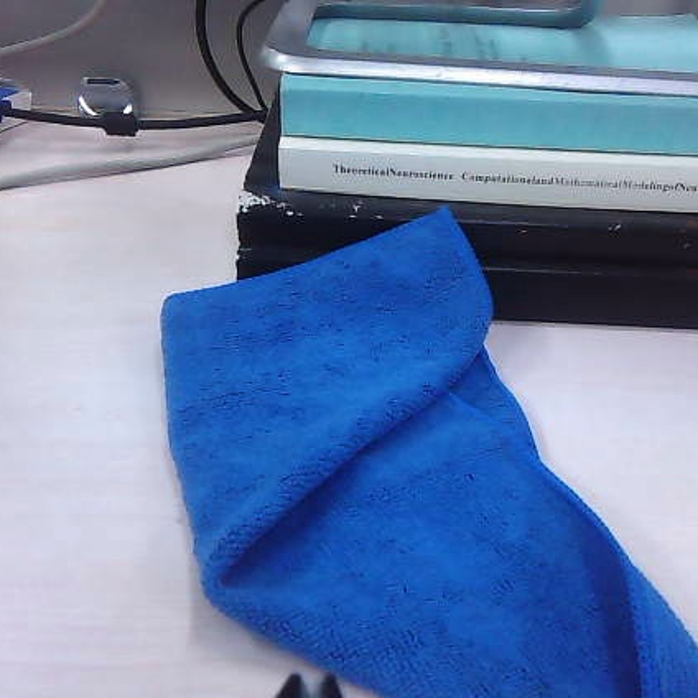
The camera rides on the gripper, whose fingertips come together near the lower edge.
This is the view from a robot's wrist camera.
What vertical offset, in the gripper frame, lies between the pale turquoise book at pixel (535, 102) and the gripper's approach axis, in centimeters? No need to be exact. Don't use digits. One centimetre up.
How far is the pale turquoise book at pixel (535, 102) laterally from where the fingertips are, in centimeters? No need to be exact. Don't use digits. Eight centimetres to the right.
How long is a straight line from the fingertips to the bright blue rag at pixel (404, 527), in centimeters? No need to be exact. Don't use digits. Sixteen centimetres.
